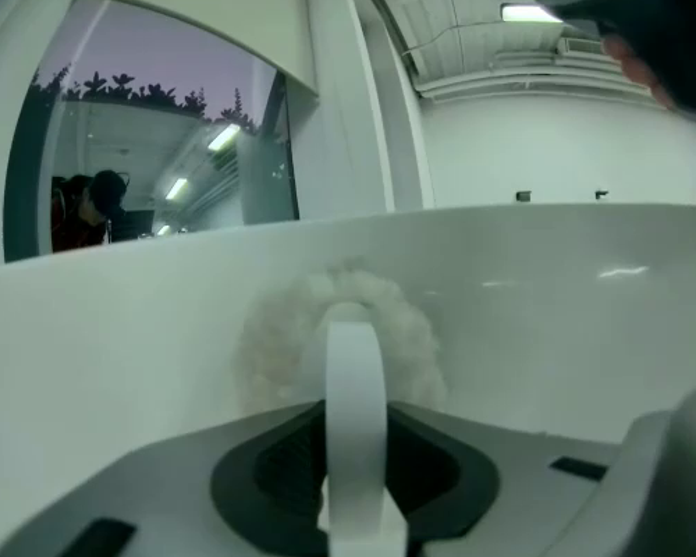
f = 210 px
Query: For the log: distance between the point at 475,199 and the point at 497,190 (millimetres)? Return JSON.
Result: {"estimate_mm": 305}
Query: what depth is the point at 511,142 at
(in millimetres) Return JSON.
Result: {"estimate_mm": 1970}
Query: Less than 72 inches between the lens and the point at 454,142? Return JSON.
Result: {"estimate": false}
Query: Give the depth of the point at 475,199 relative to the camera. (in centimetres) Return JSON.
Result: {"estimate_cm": 230.7}
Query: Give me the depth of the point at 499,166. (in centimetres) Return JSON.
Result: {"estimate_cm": 210.5}
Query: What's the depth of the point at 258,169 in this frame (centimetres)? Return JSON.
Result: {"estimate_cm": 80.9}
